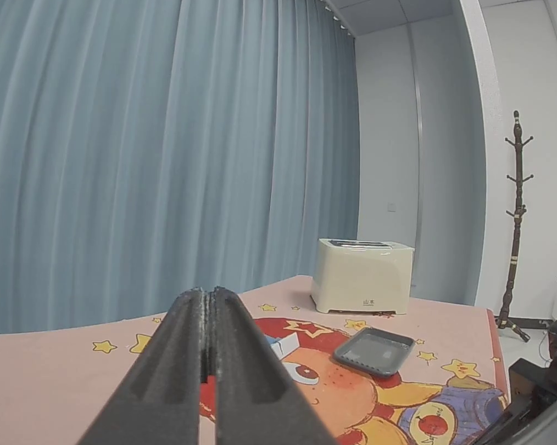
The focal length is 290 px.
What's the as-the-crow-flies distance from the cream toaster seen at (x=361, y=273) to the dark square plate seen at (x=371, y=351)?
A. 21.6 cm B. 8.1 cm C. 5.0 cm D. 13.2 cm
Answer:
A
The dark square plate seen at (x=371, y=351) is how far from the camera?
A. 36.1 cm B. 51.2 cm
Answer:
B
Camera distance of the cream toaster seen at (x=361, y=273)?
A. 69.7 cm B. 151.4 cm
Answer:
A
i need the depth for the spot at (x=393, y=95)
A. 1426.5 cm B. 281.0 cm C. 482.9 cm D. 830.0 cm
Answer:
B
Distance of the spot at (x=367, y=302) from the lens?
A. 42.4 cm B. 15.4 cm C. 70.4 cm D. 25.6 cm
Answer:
C
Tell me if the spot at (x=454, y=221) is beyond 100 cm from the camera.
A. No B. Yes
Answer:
B
